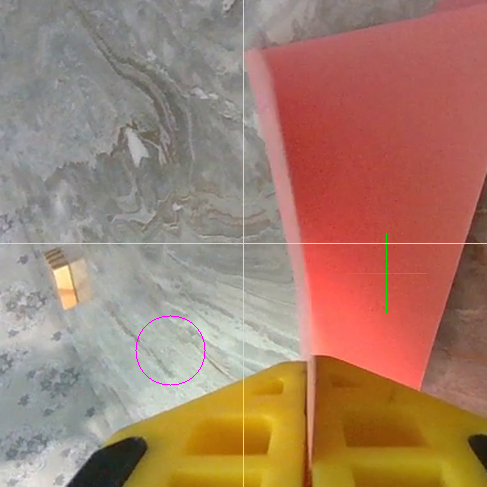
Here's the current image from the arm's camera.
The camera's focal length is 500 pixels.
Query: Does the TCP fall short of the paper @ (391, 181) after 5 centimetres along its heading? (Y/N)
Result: N.
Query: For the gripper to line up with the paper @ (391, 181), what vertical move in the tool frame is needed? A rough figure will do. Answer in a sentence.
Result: Seen from the wrist camera, the paper @ (391, 181) sits off the gripper axis vertically, at 3 centimetres up.
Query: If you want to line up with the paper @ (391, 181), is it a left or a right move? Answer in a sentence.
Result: In the photo, the paper @ (391, 181) is found to the right of the gripper.
